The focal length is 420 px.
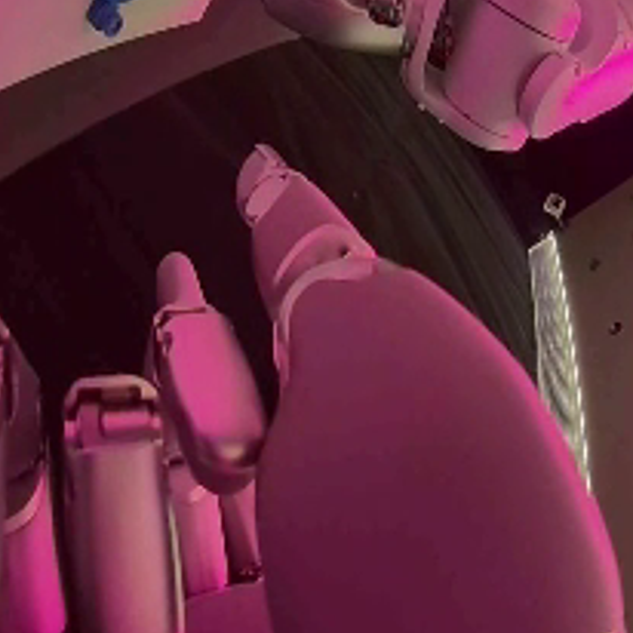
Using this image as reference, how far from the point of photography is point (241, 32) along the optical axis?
51.1 cm

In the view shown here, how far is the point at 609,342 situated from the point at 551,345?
32.0 cm

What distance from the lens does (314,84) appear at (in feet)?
4.215

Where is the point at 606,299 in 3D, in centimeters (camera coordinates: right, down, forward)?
(151.5, -8.3, 186.1)

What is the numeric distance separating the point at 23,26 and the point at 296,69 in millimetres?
1139

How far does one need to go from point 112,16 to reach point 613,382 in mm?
1996

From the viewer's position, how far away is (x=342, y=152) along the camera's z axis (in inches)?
49.86

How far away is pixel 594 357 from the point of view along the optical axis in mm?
1708

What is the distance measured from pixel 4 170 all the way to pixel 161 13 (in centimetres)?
17.3

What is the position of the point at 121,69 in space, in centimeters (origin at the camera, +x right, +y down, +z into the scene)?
(-18.1, -19.0, 33.8)

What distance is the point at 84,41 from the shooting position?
0.821ft

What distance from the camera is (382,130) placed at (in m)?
1.594

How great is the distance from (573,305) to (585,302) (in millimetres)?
75

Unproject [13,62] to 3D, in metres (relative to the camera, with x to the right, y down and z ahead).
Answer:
(-0.189, -0.132, 0.201)

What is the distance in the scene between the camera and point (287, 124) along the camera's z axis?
41.64 inches

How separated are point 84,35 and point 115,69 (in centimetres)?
8.6

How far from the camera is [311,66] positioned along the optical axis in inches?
51.71

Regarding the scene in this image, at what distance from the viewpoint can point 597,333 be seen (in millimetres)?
1777
